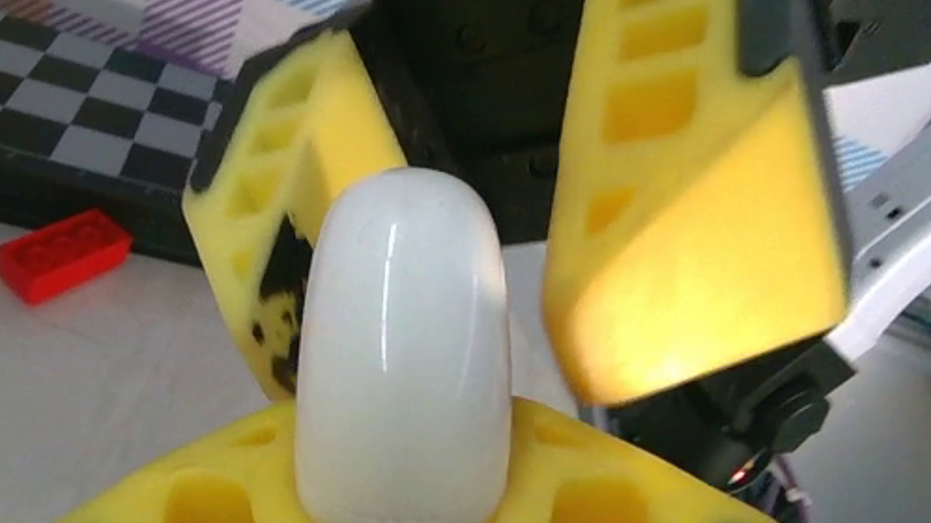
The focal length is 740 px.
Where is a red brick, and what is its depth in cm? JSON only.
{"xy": [64, 253], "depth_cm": 40.2}
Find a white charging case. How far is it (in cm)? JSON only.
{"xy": [401, 359], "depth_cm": 6.3}
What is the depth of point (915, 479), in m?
0.562
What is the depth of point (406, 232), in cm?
6.8
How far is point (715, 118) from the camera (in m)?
0.076
